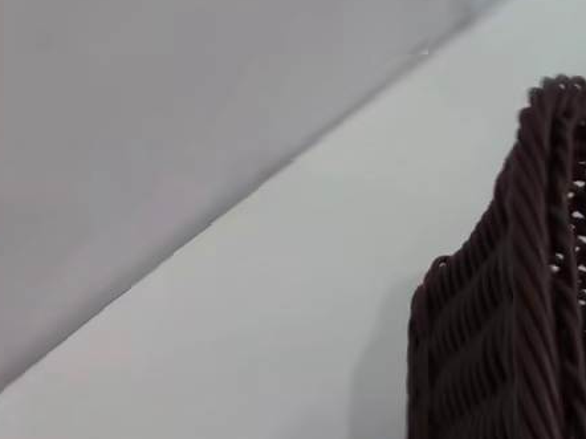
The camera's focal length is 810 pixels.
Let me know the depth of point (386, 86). 52.2 centimeters
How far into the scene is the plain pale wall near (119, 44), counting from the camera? 37.0 centimeters
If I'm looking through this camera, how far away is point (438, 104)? 54.5 centimeters
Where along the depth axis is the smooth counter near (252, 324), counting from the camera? 48.0 centimeters
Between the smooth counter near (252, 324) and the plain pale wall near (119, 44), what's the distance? 18.7 centimeters
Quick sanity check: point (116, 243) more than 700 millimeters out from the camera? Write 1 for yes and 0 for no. 0
